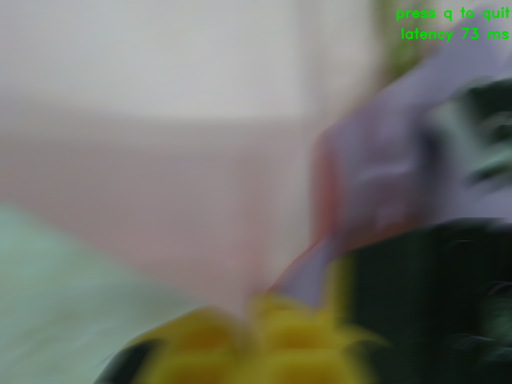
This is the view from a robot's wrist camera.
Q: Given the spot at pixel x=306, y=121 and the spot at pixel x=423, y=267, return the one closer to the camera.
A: the spot at pixel x=423, y=267
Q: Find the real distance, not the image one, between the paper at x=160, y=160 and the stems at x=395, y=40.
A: 15.7 centimetres
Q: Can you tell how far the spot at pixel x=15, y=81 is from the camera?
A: 14.9 centimetres
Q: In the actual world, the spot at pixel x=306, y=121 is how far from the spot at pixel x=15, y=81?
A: 15.0 centimetres
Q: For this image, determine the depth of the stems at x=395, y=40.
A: 19.0 centimetres
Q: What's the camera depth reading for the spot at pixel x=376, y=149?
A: 18.3 centimetres
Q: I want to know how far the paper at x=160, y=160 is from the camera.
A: 16.6 centimetres
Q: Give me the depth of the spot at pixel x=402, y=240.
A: 12.7 centimetres
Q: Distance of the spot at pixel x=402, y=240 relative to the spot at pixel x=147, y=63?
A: 14.9 centimetres
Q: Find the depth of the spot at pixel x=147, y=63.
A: 16.3 centimetres
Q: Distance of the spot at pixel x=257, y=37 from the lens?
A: 17.6 centimetres
